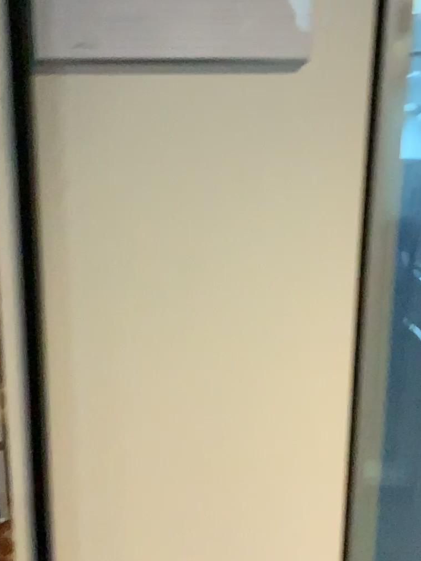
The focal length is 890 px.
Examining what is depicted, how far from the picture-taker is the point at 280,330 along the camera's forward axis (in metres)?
0.77

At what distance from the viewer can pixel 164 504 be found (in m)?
0.83

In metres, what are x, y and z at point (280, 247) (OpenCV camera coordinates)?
(0.06, -0.03, 0.74)

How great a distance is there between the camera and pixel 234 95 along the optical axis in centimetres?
69

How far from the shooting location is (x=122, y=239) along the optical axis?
74 centimetres

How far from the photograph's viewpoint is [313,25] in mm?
666

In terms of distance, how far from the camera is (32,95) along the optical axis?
69cm

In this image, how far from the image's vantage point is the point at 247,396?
2.60 ft

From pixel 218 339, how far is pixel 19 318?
17 centimetres

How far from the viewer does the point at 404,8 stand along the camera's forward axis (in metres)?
0.67

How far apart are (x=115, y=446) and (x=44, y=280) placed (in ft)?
0.55

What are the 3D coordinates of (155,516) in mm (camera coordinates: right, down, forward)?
(-51, 216, 839)

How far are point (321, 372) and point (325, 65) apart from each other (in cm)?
27

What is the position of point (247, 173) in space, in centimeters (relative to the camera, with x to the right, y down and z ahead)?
(3, -9, 71)

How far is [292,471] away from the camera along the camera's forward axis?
82cm
